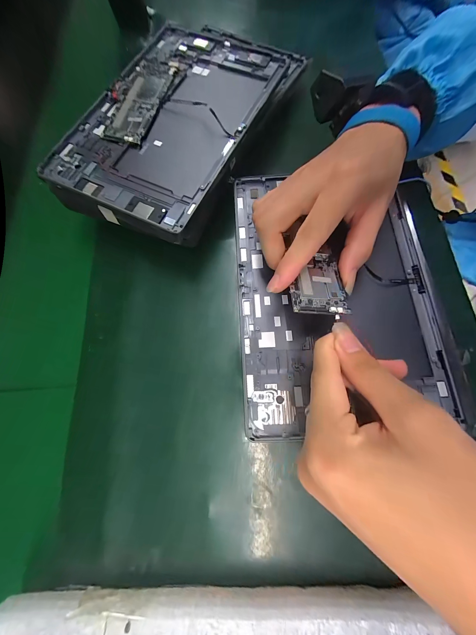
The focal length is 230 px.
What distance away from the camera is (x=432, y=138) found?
0.724 ft

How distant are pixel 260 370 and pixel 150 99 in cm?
30.6

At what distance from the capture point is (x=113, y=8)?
353 millimetres

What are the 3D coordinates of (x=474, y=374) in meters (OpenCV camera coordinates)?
(0.213, 0.051, 0.209)

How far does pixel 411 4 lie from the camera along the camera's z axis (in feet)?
1.277

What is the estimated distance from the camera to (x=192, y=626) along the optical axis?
146 mm

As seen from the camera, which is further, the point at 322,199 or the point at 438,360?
the point at 438,360

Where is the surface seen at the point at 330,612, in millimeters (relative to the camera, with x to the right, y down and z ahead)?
(60, 192, 150)

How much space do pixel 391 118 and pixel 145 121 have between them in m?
0.229

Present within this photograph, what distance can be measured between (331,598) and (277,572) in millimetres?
38

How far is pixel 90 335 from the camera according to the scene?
0.775 feet

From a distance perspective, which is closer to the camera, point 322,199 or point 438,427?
point 438,427

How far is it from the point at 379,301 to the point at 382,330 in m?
0.027

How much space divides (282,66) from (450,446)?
1.204ft

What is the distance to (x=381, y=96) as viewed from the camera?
19.9cm

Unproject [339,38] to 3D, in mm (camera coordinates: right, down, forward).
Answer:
(177, -485, 403)

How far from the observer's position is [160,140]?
0.782 feet

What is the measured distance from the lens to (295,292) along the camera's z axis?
0.170 m

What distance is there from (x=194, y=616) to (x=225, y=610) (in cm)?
2.0

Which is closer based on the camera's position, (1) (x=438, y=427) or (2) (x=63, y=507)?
(1) (x=438, y=427)

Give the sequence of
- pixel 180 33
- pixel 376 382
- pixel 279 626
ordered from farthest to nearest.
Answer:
1. pixel 180 33
2. pixel 279 626
3. pixel 376 382

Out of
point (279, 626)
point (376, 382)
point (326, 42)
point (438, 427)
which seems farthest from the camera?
point (326, 42)

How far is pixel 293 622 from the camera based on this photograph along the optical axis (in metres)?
0.146
